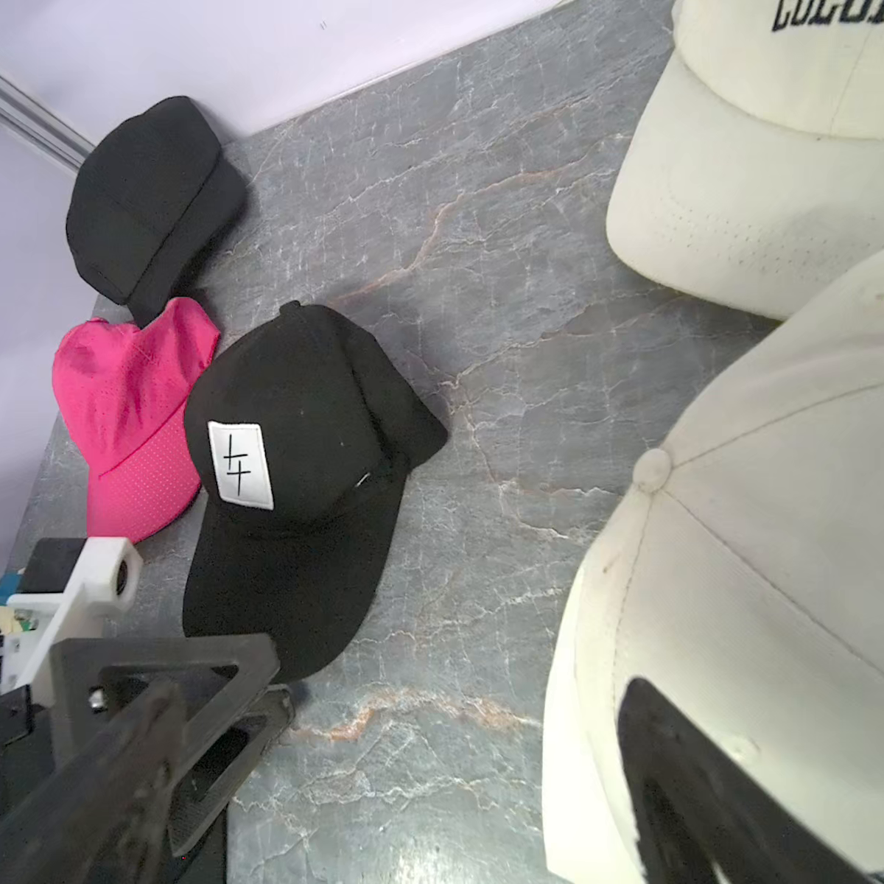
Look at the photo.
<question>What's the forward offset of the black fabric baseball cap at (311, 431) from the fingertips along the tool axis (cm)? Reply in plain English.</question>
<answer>In the gripper's forward direction, the gap from the tips to the black fabric baseball cap at (311, 431) measures 18.4 centimetres.</answer>
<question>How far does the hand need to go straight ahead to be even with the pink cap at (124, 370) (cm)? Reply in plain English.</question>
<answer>Depth-wise, along the approach, the pink cap at (124, 370) lies in front of the fingers by 31.5 centimetres.</answer>
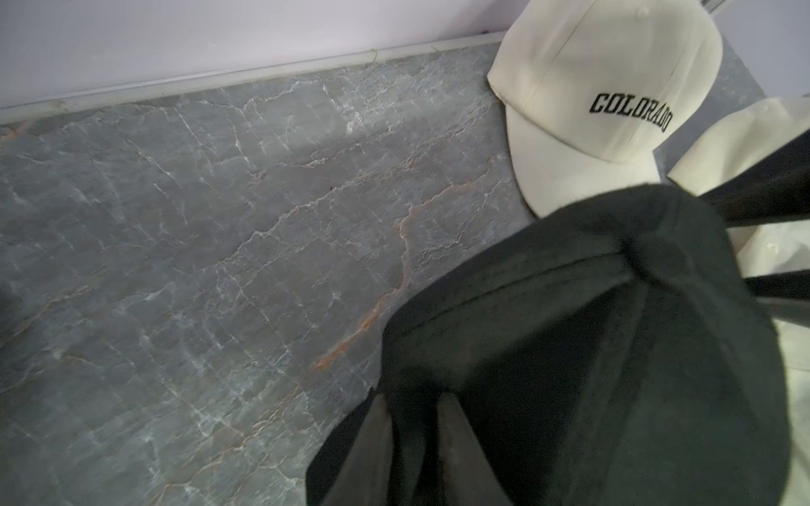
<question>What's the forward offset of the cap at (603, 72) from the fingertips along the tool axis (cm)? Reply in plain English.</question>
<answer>In the gripper's forward direction, the gap from the tips to the cap at (603, 72) measures 19.4 centimetres.</answer>
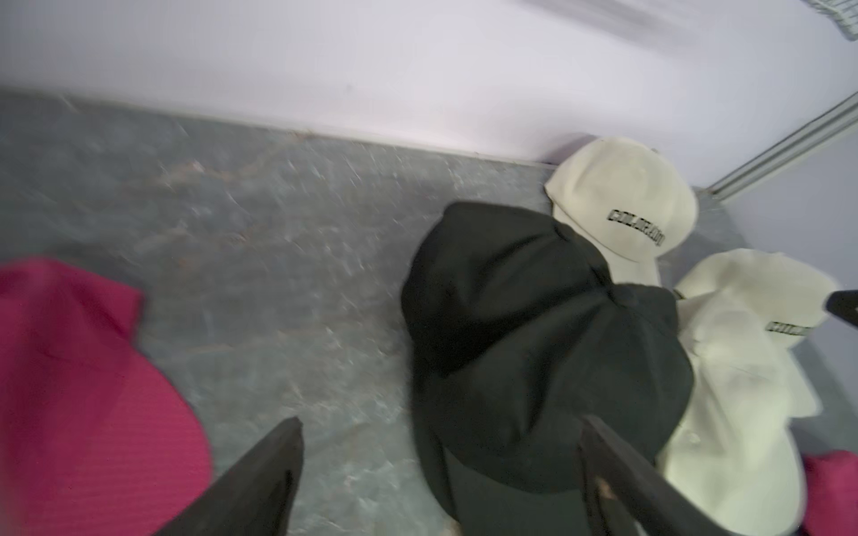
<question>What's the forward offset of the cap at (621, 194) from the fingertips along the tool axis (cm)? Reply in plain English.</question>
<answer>In the gripper's forward direction, the gap from the tips to the cap at (621, 194) measures 31.1 centimetres.</answer>
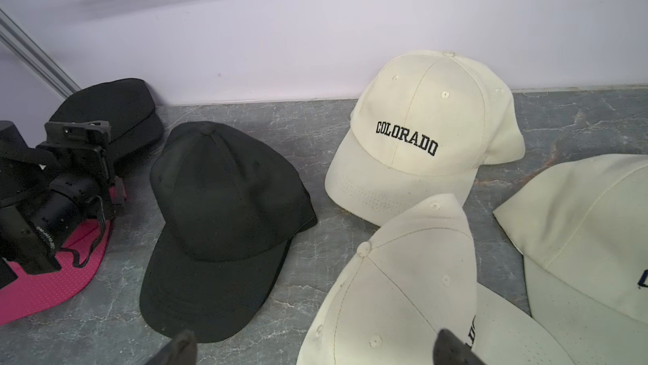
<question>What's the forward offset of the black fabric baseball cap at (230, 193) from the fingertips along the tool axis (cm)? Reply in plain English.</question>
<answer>In the gripper's forward direction, the gap from the tips to the black fabric baseball cap at (230, 193) measures 18.6 centimetres.</answer>
